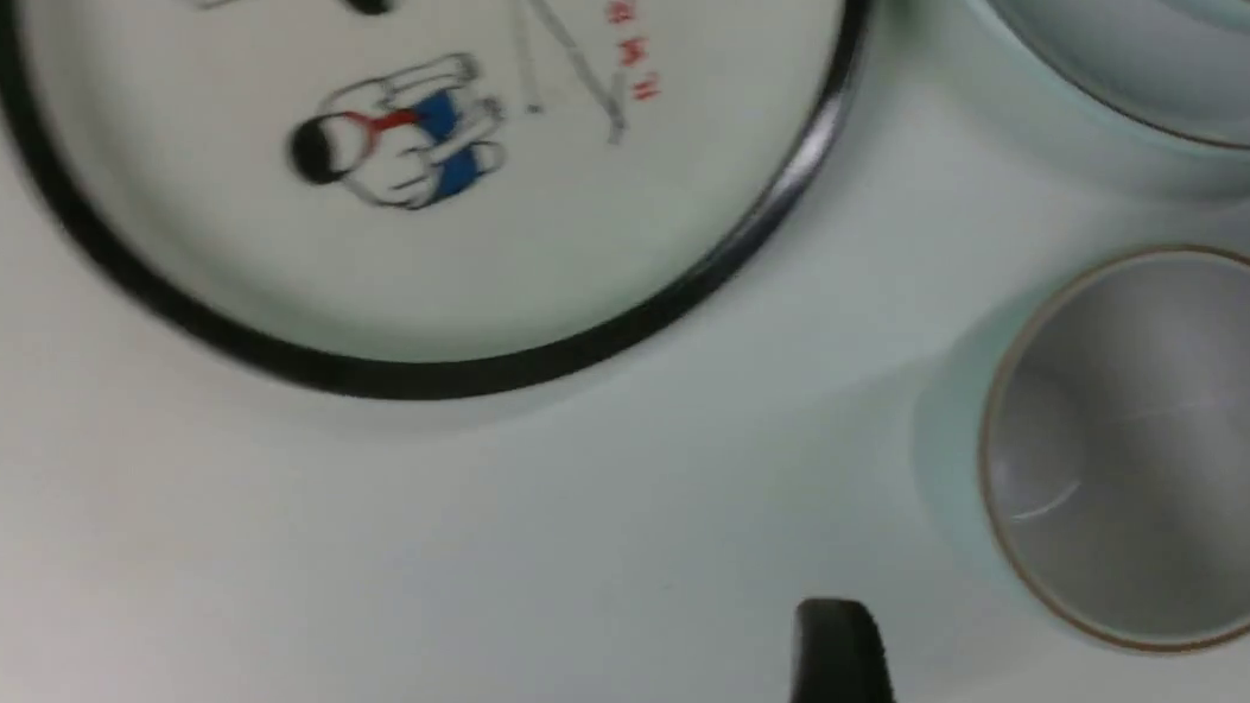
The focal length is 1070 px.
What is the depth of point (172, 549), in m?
0.241
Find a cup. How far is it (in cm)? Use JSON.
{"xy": [1140, 409], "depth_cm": 24.7}
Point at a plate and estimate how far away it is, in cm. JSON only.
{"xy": [417, 175], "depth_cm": 24.6}
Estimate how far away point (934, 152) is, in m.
0.269
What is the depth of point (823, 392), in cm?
26.2
